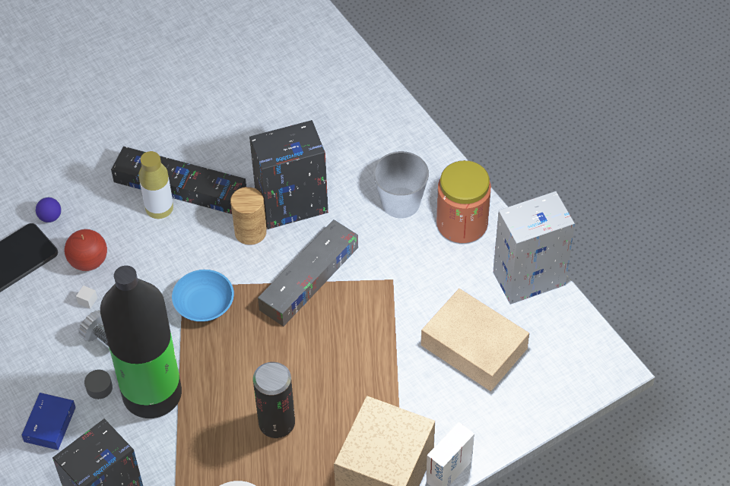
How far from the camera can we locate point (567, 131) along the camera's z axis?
391.3 cm

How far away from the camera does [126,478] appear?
2.32 meters

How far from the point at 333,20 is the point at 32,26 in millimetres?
515

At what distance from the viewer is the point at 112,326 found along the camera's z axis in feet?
7.54

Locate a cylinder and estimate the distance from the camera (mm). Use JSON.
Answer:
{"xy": [98, 384], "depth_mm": 2500}

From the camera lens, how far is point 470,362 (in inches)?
97.94

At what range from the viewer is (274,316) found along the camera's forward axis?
8.424 ft

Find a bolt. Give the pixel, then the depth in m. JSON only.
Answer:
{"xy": [93, 327], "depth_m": 2.541}

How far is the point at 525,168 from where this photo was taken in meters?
3.85

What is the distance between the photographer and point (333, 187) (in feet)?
8.94

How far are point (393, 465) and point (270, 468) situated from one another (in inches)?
8.12

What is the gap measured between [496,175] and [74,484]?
5.842 feet

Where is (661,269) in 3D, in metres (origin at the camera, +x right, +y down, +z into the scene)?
(0.640, 0.058, 3.694)

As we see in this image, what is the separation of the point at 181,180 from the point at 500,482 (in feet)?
3.53

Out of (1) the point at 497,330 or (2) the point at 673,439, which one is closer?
(1) the point at 497,330

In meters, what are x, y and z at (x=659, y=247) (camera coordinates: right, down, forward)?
(0.641, 0.009, 3.728)

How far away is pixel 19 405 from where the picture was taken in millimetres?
2504

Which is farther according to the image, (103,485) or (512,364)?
(512,364)

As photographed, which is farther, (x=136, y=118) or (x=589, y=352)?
(x=136, y=118)
